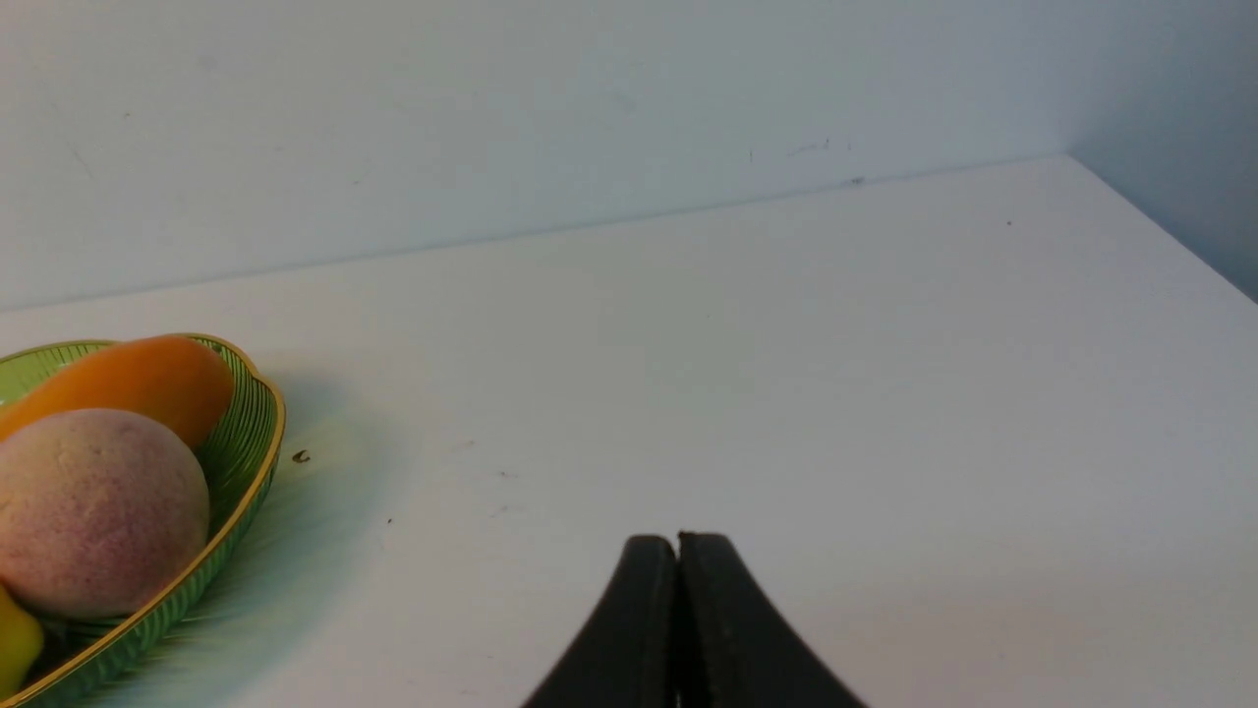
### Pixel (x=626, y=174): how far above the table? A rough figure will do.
~1 inch

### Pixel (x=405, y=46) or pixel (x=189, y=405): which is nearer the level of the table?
Pixel (x=189, y=405)

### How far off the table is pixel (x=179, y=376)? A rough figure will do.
~2 inches

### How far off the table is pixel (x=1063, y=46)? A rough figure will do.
~3 inches

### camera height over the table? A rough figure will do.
~10 inches

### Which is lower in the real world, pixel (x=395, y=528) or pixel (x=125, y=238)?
Pixel (x=395, y=528)

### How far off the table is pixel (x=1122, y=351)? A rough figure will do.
~0 inches

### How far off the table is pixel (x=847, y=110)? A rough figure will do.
~2 inches

